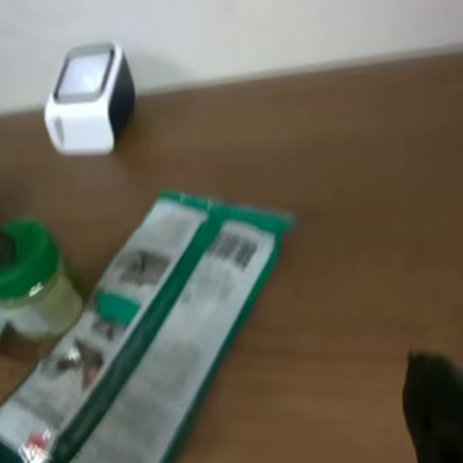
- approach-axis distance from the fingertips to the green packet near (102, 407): 160 millimetres
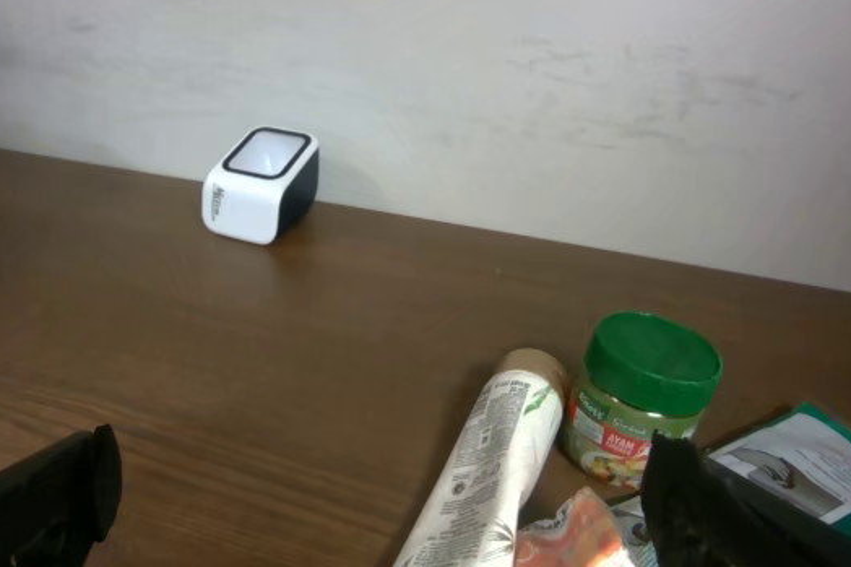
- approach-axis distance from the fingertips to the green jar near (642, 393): 148 millimetres
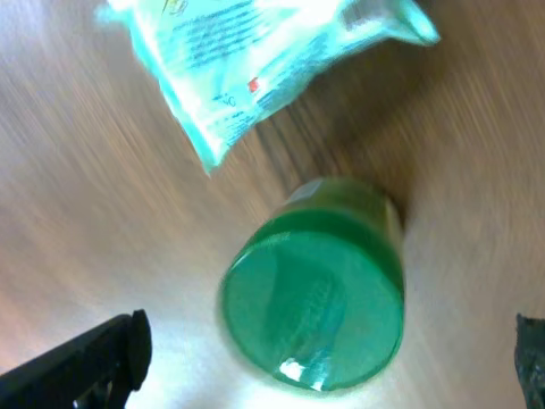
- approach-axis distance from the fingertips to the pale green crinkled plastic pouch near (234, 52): 88 millimetres
